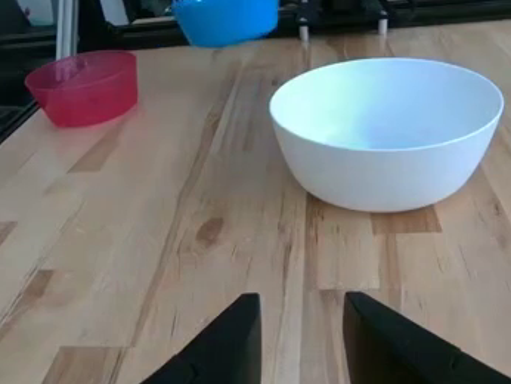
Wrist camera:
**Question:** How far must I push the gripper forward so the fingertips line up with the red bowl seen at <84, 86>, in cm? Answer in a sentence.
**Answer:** To be level with the red bowl seen at <84, 86>, the gripper must still advance 40.4 centimetres.

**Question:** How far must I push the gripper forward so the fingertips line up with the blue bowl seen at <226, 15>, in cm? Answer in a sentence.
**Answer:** To be level with the blue bowl seen at <226, 15>, the gripper must still advance 41.0 centimetres.

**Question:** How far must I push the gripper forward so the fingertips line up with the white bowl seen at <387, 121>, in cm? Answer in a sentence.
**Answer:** To be level with the white bowl seen at <387, 121>, the gripper must still advance 31.0 centimetres.

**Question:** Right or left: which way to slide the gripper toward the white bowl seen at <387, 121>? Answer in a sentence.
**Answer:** The side of the gripper that the white bowl seen at <387, 121> is on is the right.

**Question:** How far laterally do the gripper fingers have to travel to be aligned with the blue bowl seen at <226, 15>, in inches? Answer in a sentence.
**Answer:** Measured left/right from the fingertips, the blue bowl seen at <226, 15> sits 1.7 inches to the left.

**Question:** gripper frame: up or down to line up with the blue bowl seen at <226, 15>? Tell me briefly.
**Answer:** Move up.

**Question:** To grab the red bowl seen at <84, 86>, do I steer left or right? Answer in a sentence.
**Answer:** Aligning the TCP with the red bowl seen at <84, 86> requires a shift to the left.

